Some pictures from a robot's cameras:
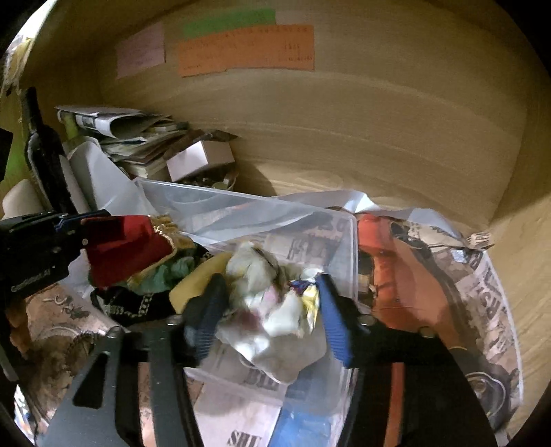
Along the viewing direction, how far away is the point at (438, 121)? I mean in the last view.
17.1 centimetres
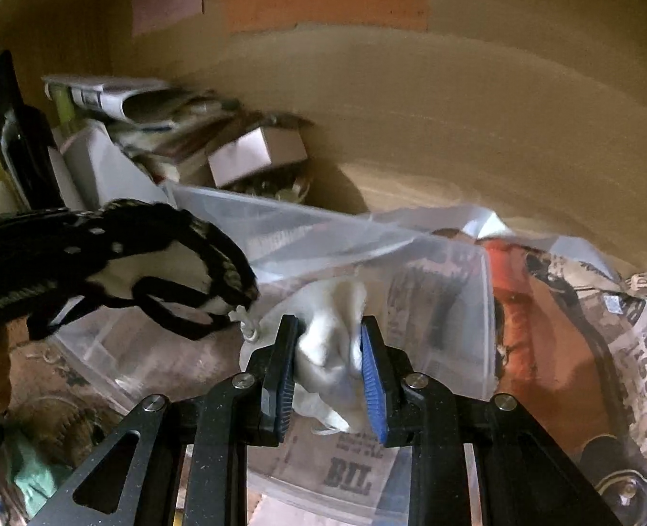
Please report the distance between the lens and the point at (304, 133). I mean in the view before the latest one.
25.5 centimetres
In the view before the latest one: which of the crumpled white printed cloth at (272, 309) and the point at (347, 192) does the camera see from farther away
the point at (347, 192)
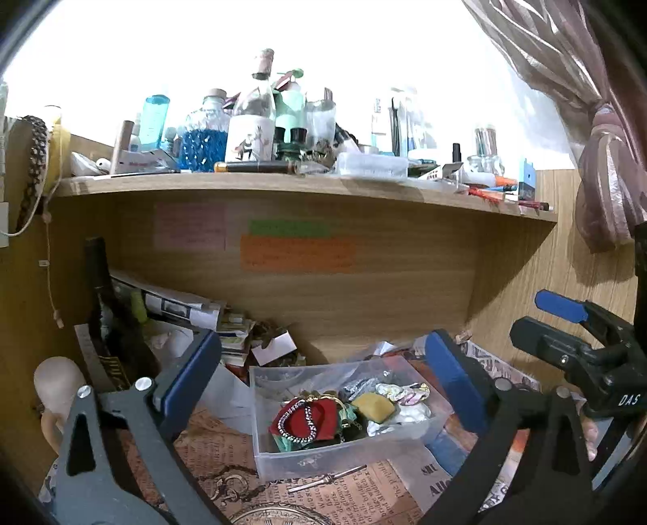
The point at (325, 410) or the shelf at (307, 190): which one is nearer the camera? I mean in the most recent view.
the shelf at (307, 190)
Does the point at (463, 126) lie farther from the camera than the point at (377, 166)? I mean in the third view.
yes
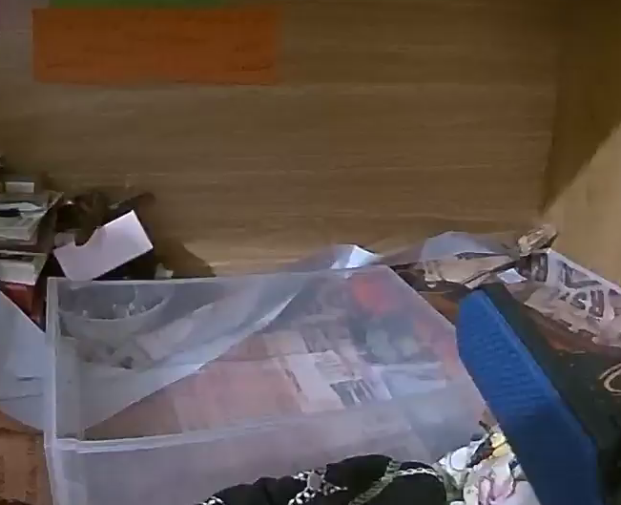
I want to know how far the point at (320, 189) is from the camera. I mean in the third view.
21.4 centimetres
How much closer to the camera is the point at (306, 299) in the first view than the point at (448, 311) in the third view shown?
42.0 centimetres
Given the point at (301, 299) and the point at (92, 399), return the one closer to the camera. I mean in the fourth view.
the point at (92, 399)
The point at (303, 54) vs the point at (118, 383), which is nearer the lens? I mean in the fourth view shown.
the point at (118, 383)
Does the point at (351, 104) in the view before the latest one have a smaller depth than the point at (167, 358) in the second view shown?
no
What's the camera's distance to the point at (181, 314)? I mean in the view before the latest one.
29.6 centimetres
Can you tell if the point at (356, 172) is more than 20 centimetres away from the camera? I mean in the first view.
yes
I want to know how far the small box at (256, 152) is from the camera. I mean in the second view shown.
23.9 centimetres
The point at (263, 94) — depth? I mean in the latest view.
48.9 centimetres
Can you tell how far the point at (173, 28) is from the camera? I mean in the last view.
44.1 centimetres
